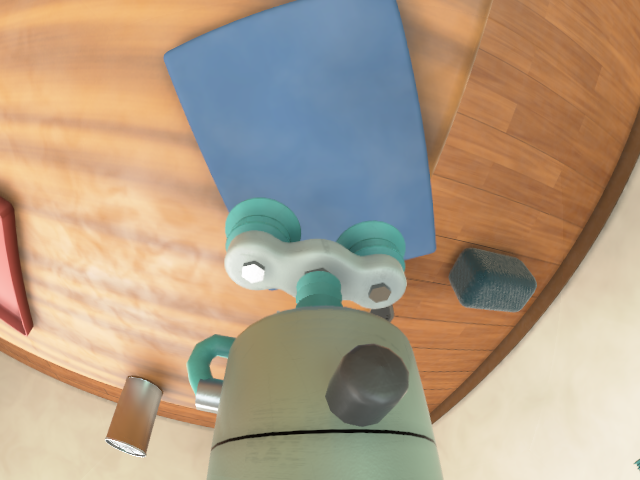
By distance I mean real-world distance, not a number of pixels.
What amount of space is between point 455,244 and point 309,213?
117.6 cm

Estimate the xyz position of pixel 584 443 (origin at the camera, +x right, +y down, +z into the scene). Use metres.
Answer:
(1.236, 0.951, 0.841)

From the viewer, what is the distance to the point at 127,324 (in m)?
0.278

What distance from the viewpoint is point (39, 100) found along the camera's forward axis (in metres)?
0.146

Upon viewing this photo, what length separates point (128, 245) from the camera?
0.725 feet

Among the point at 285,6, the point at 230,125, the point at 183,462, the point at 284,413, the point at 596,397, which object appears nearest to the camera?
the point at 284,413

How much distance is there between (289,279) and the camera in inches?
4.43

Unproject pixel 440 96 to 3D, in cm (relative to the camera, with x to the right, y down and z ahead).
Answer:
(7.3, -8.7, 16.5)

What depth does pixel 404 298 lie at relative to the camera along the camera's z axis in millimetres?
1384

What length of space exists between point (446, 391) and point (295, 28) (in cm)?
241.1

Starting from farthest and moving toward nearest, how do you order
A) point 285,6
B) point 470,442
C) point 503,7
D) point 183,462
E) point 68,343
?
point 183,462, point 470,442, point 503,7, point 68,343, point 285,6

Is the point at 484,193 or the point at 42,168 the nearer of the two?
the point at 42,168

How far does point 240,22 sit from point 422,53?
0.337 ft

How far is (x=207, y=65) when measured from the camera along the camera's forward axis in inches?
5.50

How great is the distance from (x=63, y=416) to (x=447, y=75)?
132.96 inches

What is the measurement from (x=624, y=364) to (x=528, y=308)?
719 mm

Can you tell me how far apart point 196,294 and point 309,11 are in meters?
0.229

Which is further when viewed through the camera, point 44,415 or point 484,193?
point 44,415

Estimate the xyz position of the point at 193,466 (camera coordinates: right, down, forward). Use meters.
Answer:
(-1.051, 1.881, 1.943)

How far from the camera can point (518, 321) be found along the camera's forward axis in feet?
5.102

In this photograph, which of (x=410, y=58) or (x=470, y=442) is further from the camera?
(x=470, y=442)

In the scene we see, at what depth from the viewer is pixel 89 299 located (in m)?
0.258

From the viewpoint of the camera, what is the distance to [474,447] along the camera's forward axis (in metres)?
1.577
